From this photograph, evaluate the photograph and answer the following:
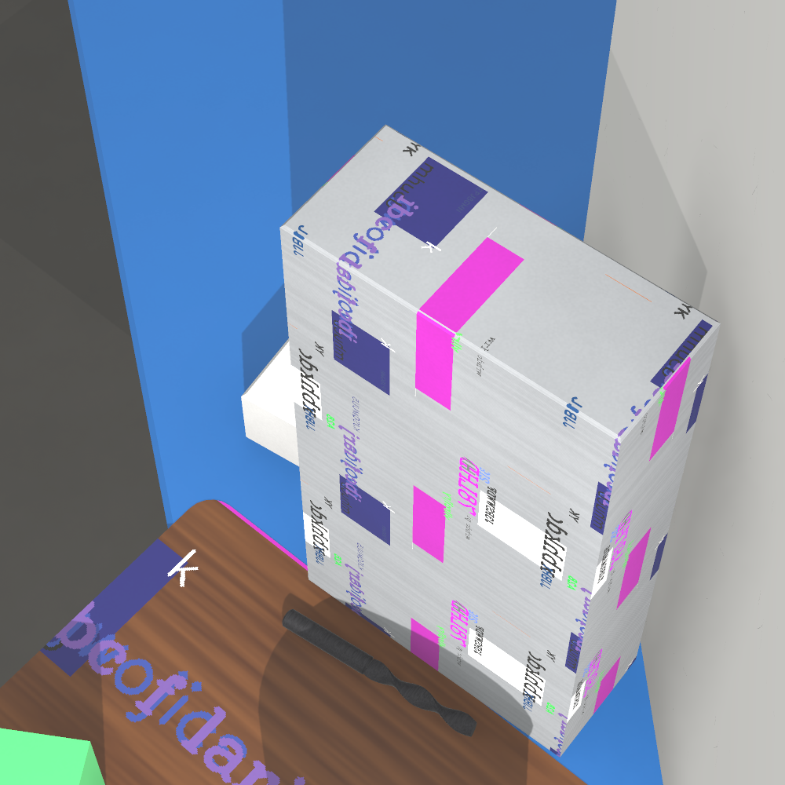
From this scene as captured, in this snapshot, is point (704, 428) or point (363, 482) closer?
point (704, 428)

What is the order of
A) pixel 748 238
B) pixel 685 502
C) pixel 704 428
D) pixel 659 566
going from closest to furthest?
pixel 748 238 → pixel 704 428 → pixel 685 502 → pixel 659 566

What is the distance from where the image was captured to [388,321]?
0.429 meters

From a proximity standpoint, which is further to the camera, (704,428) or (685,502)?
(685,502)

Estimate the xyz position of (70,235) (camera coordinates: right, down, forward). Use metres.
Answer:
(-0.262, -0.128, 1.532)

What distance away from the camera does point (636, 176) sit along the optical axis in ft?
1.722

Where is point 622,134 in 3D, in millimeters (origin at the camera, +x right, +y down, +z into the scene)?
(66, -74, 544)

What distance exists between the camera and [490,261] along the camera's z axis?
0.425 metres

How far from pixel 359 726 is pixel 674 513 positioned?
0.391 feet

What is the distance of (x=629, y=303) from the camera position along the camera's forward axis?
16.47 inches

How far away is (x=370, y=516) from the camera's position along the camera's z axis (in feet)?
1.683

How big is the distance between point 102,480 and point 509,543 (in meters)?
0.971

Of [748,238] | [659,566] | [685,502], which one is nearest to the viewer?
[748,238]

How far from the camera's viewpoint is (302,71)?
69.2cm

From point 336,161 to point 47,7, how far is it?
1.074 meters

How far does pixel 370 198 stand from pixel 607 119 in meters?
0.155

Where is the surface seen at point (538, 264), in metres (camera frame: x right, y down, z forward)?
(0.033, -0.029, 0.424)

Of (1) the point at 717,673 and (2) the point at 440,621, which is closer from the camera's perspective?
(1) the point at 717,673

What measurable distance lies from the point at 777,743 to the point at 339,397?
141mm

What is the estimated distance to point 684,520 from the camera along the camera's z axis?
1.590 feet

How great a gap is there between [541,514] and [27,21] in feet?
4.314

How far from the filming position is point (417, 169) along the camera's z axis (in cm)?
43.9

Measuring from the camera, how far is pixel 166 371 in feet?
2.034
